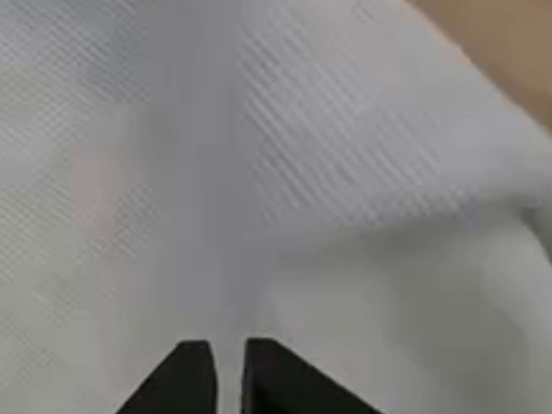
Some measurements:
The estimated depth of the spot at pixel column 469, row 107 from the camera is 15.8 cm.
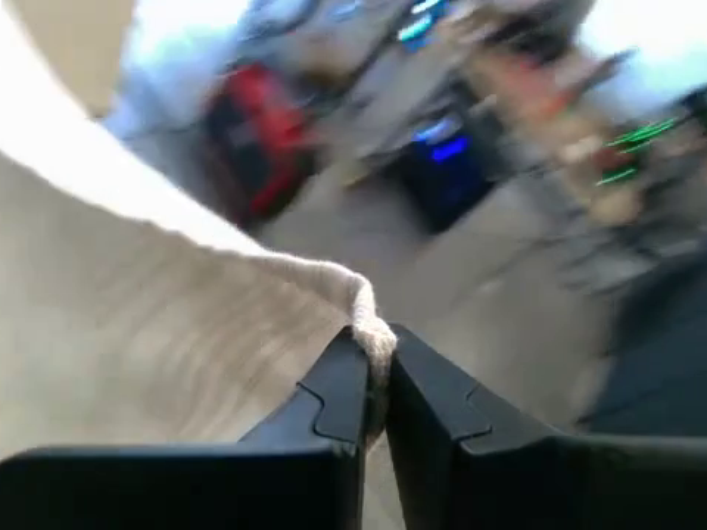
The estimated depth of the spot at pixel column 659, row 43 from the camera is 306.2 cm.
